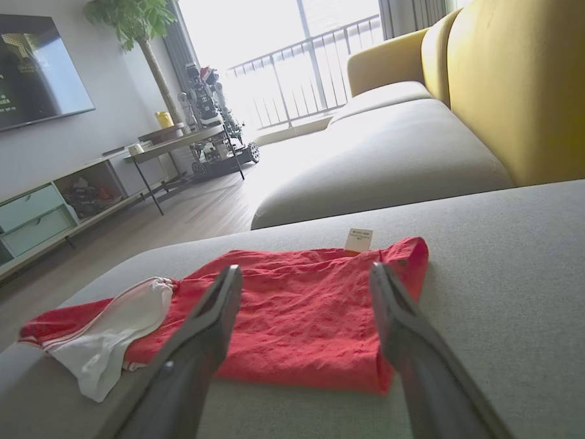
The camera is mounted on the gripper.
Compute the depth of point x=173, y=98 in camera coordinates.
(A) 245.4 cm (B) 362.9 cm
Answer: (B) 362.9 cm
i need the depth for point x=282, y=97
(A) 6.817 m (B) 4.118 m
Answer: (B) 4.118 m
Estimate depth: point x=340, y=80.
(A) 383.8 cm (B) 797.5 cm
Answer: (A) 383.8 cm
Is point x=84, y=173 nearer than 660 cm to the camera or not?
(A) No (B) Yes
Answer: (B) Yes
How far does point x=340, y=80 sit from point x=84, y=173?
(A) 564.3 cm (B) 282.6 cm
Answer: (B) 282.6 cm
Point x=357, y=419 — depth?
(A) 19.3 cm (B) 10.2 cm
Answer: (A) 19.3 cm
